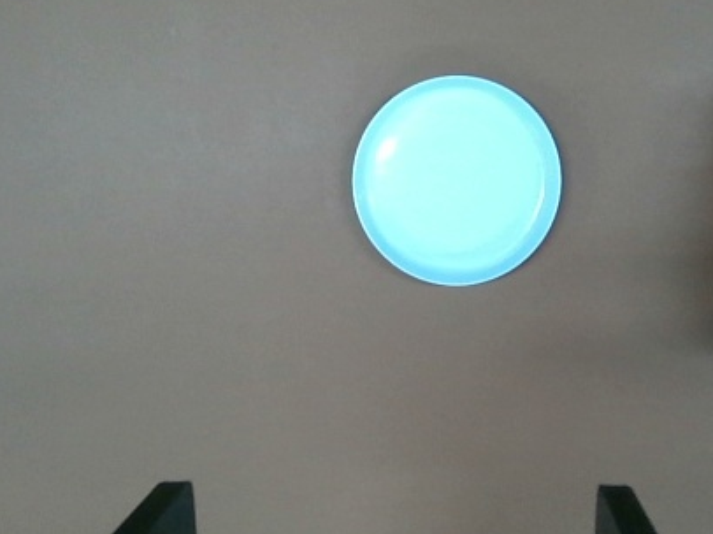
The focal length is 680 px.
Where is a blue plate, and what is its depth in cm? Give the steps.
Pixel: (457, 162)
Edge pixels: (457, 76), (457, 285)
Apparent size = 285 - 76 = 209 px
Real size ≈ 18.5 cm
Distance = focal length × real size / apparent size = 680 × 18.5 / 209 = 60.2 cm
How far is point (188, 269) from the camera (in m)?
0.64
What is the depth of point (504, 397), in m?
0.65
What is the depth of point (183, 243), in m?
0.64
